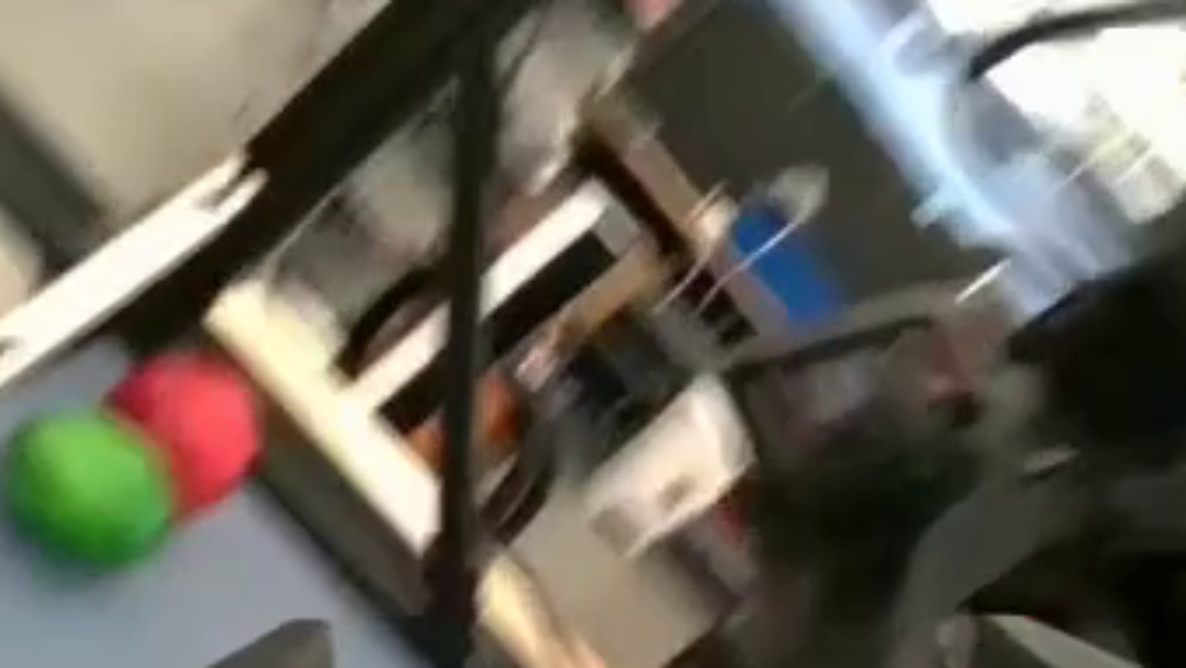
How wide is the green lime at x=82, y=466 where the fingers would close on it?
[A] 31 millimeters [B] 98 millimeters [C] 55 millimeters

C

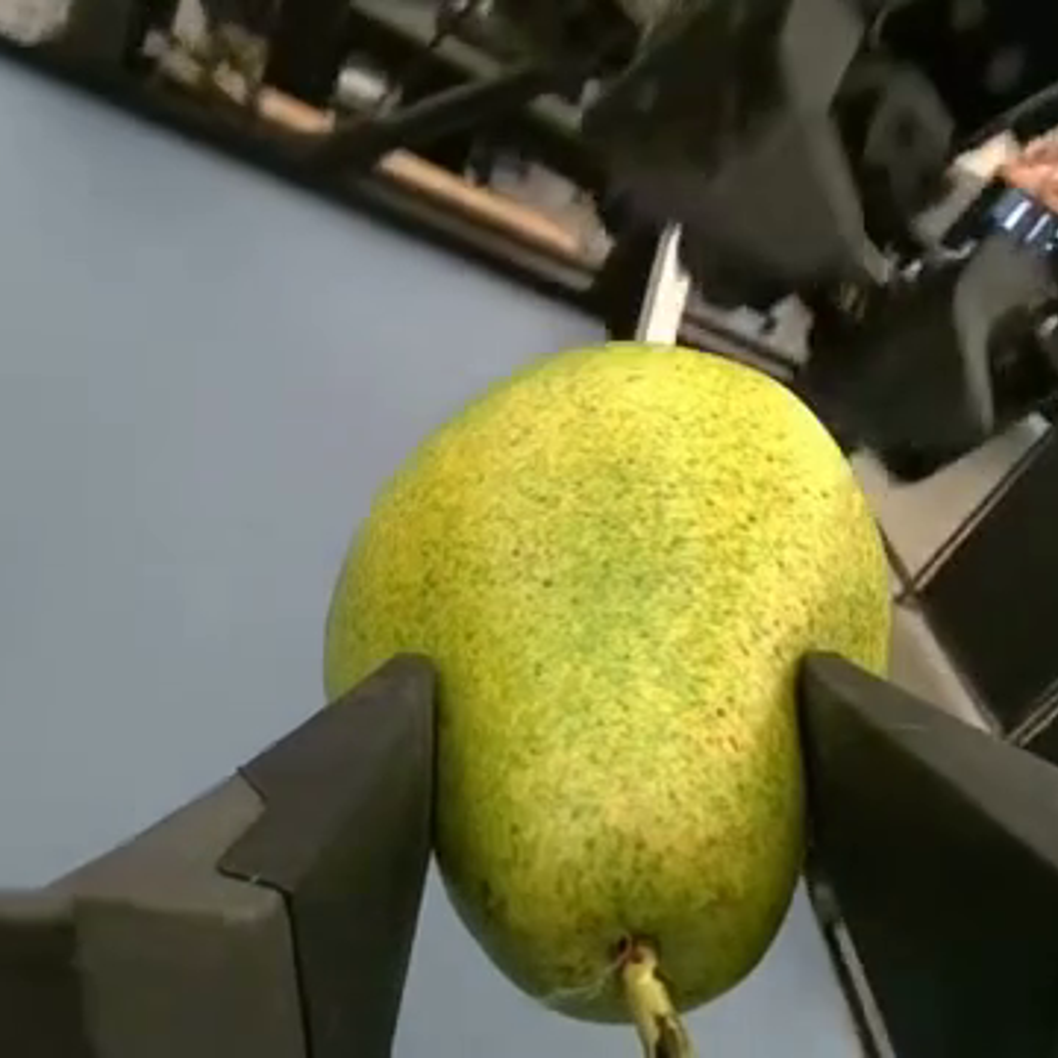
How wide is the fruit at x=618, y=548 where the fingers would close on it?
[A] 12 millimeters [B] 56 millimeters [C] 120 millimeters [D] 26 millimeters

B

